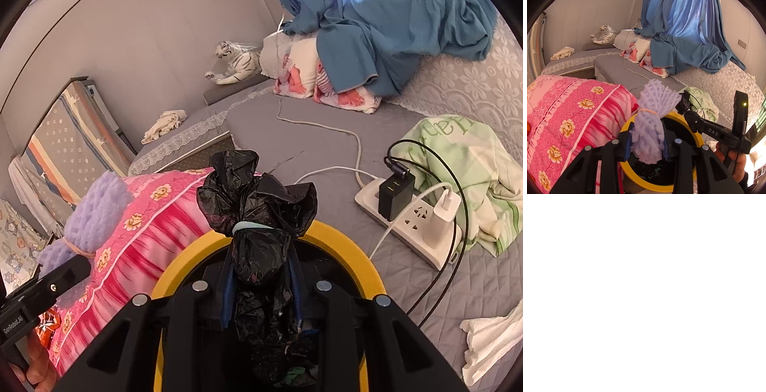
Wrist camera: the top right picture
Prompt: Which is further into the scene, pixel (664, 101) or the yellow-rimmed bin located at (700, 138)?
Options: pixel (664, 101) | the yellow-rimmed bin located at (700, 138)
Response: the yellow-rimmed bin located at (700, 138)

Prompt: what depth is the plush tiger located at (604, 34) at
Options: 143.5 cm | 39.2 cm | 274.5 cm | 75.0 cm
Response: 143.5 cm

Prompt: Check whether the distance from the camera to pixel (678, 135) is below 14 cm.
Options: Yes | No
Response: No

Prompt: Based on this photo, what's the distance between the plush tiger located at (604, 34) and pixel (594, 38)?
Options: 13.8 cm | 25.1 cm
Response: 25.1 cm

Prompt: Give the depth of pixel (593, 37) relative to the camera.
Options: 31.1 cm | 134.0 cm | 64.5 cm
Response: 134.0 cm

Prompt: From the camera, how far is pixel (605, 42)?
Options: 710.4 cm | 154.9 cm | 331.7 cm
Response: 154.9 cm

